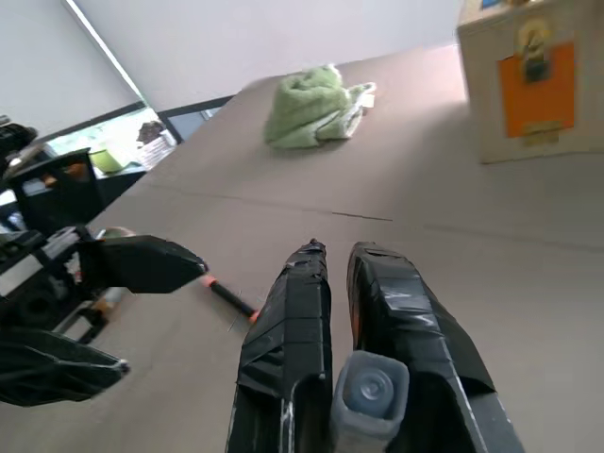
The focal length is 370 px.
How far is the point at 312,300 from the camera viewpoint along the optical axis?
0.222 ft

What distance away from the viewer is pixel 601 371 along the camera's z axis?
186 mm

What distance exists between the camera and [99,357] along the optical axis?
0.127 metres

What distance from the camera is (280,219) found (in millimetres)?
406

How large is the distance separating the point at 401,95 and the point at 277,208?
0.746 feet

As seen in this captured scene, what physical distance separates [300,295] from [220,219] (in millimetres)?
407

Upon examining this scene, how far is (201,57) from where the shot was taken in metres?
0.983

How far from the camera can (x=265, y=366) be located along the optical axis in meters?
0.059

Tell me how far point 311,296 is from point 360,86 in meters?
0.495

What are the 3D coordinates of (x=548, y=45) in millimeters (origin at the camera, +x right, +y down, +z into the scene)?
(168, -121, 244)

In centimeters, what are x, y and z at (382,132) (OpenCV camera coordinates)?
(10.2, -11.2, 44.2)

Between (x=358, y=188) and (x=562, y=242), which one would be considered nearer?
(x=562, y=242)

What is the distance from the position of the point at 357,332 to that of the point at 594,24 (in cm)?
27.2

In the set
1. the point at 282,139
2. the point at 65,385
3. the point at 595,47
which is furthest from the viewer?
the point at 282,139

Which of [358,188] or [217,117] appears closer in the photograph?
[358,188]

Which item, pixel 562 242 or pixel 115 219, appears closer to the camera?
pixel 562 242

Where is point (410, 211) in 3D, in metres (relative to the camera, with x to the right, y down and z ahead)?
(0.098, -0.012, 0.324)

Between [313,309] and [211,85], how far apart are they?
3.535 feet

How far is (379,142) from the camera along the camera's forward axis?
42.9 centimetres

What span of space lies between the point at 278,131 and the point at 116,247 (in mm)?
354

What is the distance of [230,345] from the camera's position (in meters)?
0.305

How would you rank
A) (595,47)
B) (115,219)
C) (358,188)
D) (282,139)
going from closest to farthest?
(595,47)
(358,188)
(282,139)
(115,219)

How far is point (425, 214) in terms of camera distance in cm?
31.5
